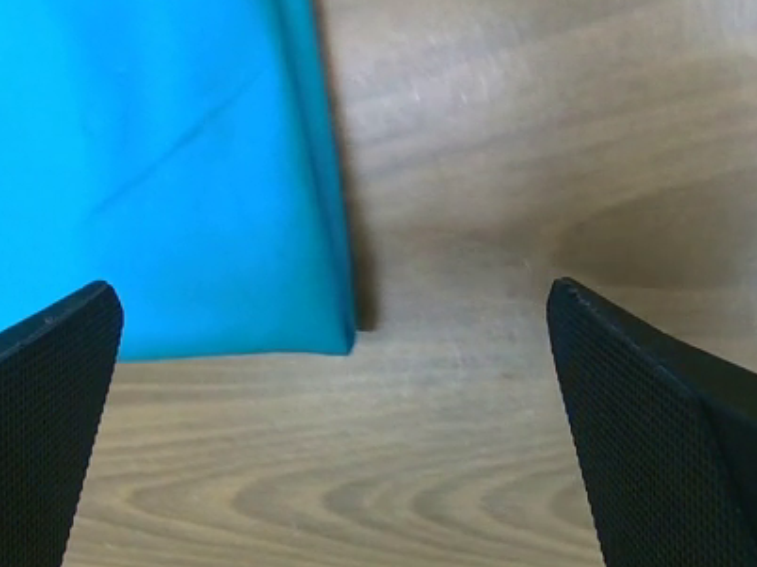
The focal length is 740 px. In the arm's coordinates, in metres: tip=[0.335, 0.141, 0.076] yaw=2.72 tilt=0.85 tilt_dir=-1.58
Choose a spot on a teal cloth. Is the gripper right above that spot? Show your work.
Teal cloth: at (38, 57)
Where the gripper would land: (429, 248)
Error right in the image ≈ -0.133 m
Error up in the image ≈ 0.059 m
Image right, in the arm's axes = (cos(yaw), sin(yaw)) = (cos(2.72), sin(2.72)) = (-0.912, 0.409)
Image up, in the arm's axes = (-sin(yaw), cos(yaw)) = (-0.409, -0.912)
Move = error right · image right + error up · image up = -0.133 · (-0.912, 0.409) + 0.059 · (-0.409, -0.912) = (0.097, -0.108) m
New position = tip + move = (0.335, 0.141) + (0.097, -0.108) = (0.432, 0.033) m
Length of the move = √(0.097² + (-0.108)²) = 0.145 m
Lined up (within 0.02 m)? 0.145 ≥ 0.02, so no
